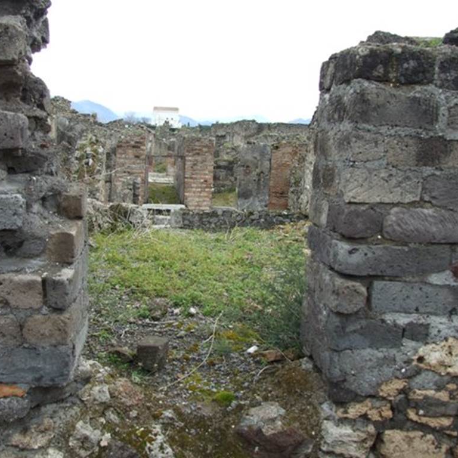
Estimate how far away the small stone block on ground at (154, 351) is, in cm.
325.4
